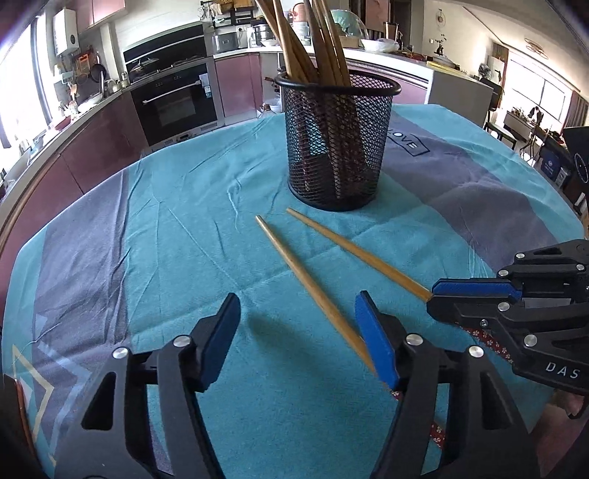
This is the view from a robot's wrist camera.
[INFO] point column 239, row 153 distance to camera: 23 centimetres
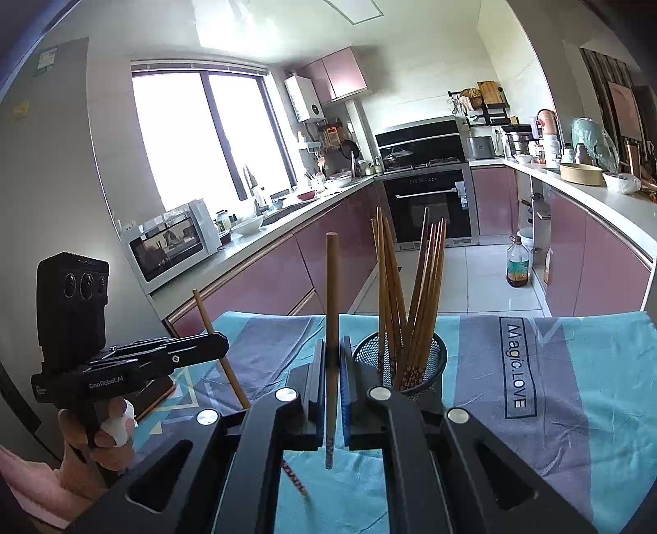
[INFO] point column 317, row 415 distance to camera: 7 centimetres
